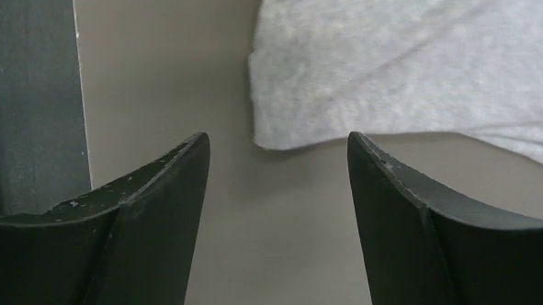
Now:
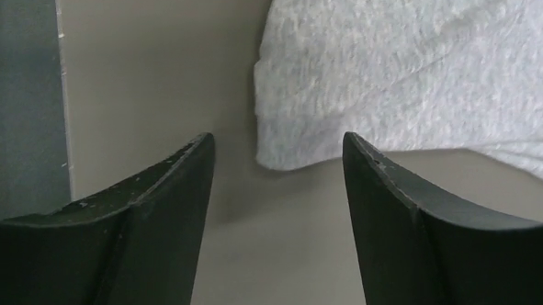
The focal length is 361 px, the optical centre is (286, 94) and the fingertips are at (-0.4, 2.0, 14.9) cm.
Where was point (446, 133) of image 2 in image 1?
[435, 116]
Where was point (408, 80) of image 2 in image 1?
[392, 66]
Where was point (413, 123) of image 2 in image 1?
[401, 106]
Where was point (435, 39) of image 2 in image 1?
[414, 27]
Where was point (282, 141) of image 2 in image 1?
[276, 123]
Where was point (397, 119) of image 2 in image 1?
[384, 103]
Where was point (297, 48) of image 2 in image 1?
[286, 38]
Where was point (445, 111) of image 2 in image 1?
[430, 95]
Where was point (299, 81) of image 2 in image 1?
[290, 67]
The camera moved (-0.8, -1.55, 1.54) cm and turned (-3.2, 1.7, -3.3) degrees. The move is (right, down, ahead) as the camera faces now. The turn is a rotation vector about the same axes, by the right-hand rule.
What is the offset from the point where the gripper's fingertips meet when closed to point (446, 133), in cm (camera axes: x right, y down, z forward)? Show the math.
In image 1: (435, 116)
Lens distortion: small
Without the rotation = (435, 116) rotated by (3.2, -1.7, 3.3) degrees = (421, 104)
Disparity in y = 104 − 133 = -29 px
Pixels from centre = 104 − 94 = 10 px
Depth = (focal length × move down − pixels from centre × move ahead) ÷ disparity = (361 × (-1.55) − 10 × 1.54) ÷ (-29) = (-559.55 − 15.4) ÷ (-29) = -574.95 ÷ (-29) = 19.8 cm
Right of the camera = (x − centre x) × depth ÷ focal length = (446 − 286) × 19.8 ÷ 361 = 8.8 cm
Down from the camera = (y − centre y) × depth ÷ focal length = (133 − 94) × 19.8 ÷ 361 = 2.1 cm
Offset = (right, down, depth) − fingertips = (8.8, 2.1, 19.8) − (-0.4, 2.0, 14.9) = (9.2, 0.1, 4.9) cm
Between the fingers? no
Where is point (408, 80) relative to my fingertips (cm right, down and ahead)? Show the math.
In image 1: (392, 66)
Lens distortion: small
Without the rotation = (392, 66) rotated by (3.2, -1.7, 3.3) degrees = (383, 52)
Disparity in y = 52 − 80 = -28 px
Pixels from centre = 52 − 94 = -42 px
Depth = (focal length × move down − pixels from centre × move ahead) ÷ disparity = (361 × (-1.55) − (-42) × 1.54) ÷ (-28) = (-559.55 − (-64.68)) ÷ (-28) = -494.87 ÷ (-28) = 17.7 cm
Right of the camera = (x − centre x) × depth ÷ focal length = (408 − 286) × 17.7 ÷ 361 = 6.0 cm
Down from the camera = (y − centre y) × depth ÷ focal length = (80 − 94) × 17.7 ÷ 361 = -0.7 cm
Offset = (right, down, depth) − fingertips = (6.0, -0.7, 17.7) − (-0.4, 2.0, 14.9) = (6.4, -2.7, 2.8) cm
Between the fingers? no
